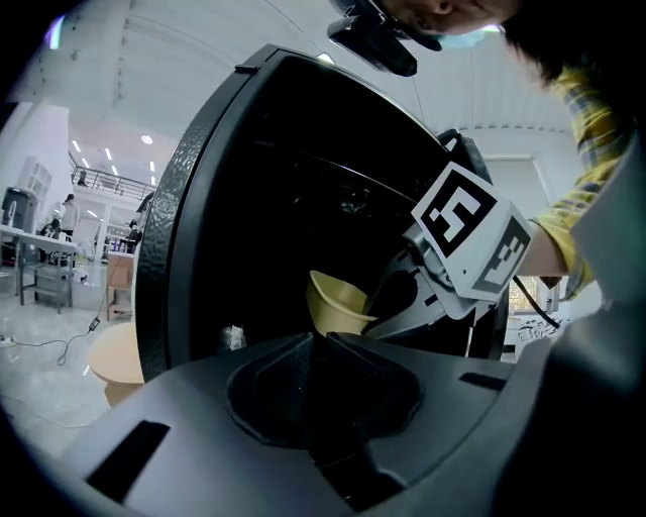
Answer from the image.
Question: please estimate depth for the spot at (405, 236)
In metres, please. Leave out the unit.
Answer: 0.14

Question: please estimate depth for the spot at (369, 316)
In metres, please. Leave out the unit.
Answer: 0.18

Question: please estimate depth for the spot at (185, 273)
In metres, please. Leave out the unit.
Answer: 0.07

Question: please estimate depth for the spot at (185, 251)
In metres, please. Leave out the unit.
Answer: 0.07

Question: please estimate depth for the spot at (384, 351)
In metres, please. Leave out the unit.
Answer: 0.06

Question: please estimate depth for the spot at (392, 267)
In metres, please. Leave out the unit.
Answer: 0.18

